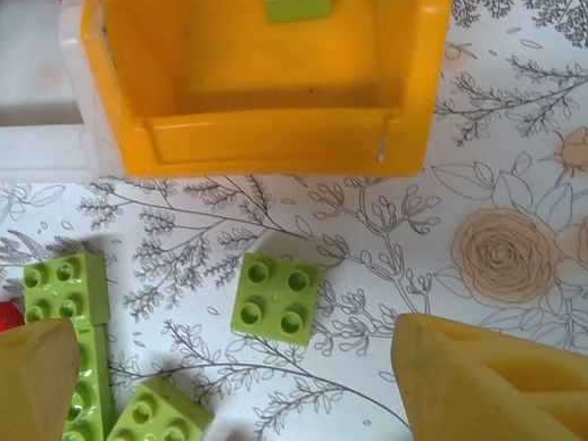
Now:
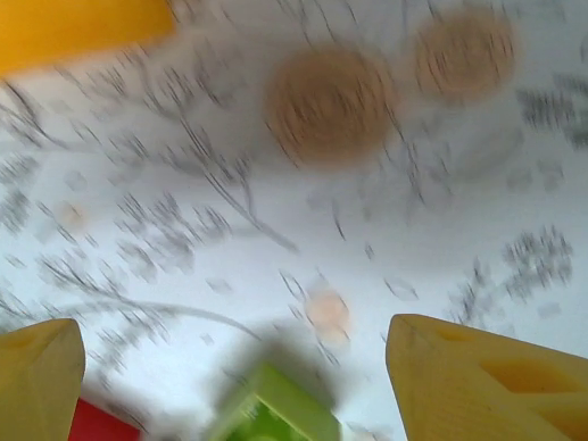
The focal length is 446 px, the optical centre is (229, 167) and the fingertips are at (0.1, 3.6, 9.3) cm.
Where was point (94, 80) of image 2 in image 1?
[321, 189]
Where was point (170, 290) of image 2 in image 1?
[342, 369]
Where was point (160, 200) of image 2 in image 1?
[352, 292]
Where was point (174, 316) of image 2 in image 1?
[341, 391]
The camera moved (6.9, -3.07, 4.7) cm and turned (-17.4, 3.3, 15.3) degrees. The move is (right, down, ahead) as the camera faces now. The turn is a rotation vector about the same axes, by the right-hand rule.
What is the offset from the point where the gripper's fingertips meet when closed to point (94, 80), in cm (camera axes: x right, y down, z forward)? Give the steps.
Match in image 1: (321, 189)
Lens distortion: small
Without the rotation = (321, 189) rotated by (17.4, -3.3, -15.3) degrees = (282, 30)
Disparity in x = 282 - 94 = 188 px
Pixels from centre = 282 - 229 = 53 px
Depth = (focal length * move right - pixels from centre * move ahead) / disparity = (446 * 6.9 - 53 * 4.7) / 188 = (3077.4 - 249.1) / 188 = 2828.3 / 188 = 15.0 cm
Right of the camera = (x - centre x) * depth / focal length = (94 - 229) * 15.0 / 446 = -4.5 cm
Down from the camera = (y - centre y) * depth / focal length = (80 - 167) * 15.0 / 446 = -2.9 cm
Offset = (right, down, depth) - fingertips = (-4.5, -2.9, 15.0) - (0.1, 3.6, 9.3) = (-4.6, -6.5, 5.7) cm
Would closing now pinch that exact spot? no
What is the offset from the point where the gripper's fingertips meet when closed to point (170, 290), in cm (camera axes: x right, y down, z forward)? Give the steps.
Match in image 1: (342, 369)
Lens distortion: small
Without the rotation = (342, 369) rotated by (17.4, -3.3, -15.3) degrees = (336, 192)
Disparity in x = 336 - 170 = 166 px
Pixels from centre = 336 - 229 = 107 px
Depth = (focal length * move right - pixels from centre * move ahead) / disparity = (446 * 6.9 - 107 * 4.7) / 166 = (3077.4 - 502.9) / 166 = 2574.5 / 166 = 15.5 cm
Right of the camera = (x - centre x) * depth / focal length = (170 - 229) * 15.5 / 446 = -2.1 cm
Down from the camera = (y - centre y) * depth / focal length = (290 - 167) * 15.5 / 446 = 4.3 cm
Offset = (right, down, depth) - fingertips = (-2.1, 4.3, 15.5) - (0.1, 3.6, 9.3) = (-2.2, 0.7, 6.2) cm
Would closing now pinch that exact spot? no
